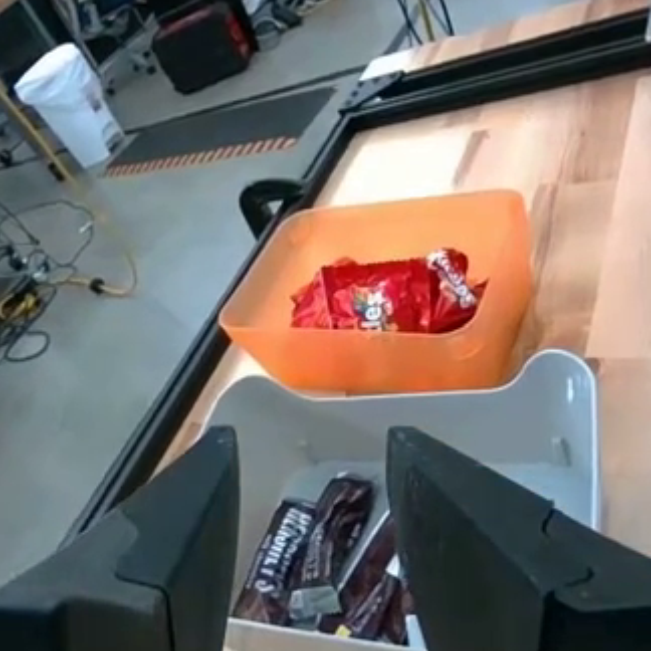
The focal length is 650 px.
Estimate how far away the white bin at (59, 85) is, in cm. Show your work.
True size ≈ 38.9 cm
Edges: (52, 127), (99, 84)
Apparent size = √((99 − 52)² + (127 − 84)²) = 64 px
Distance = focal length × true size / apparent size = 650 × 38.9 / 64 = 395.1 cm
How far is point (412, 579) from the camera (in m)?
0.093
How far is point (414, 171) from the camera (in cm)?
60.1
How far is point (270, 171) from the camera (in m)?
2.904
